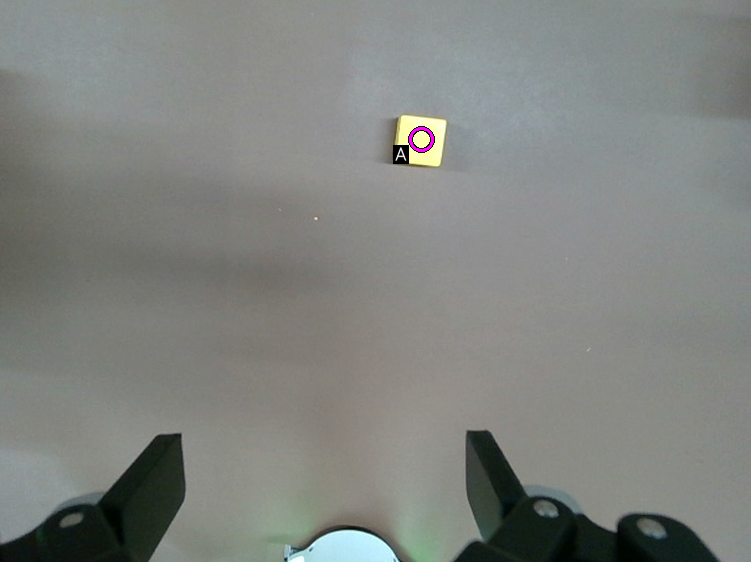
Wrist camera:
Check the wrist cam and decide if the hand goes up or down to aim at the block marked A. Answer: Up
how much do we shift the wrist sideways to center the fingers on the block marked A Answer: Right: 3.3 in
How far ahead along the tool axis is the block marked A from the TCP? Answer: Approx. 14.6 in
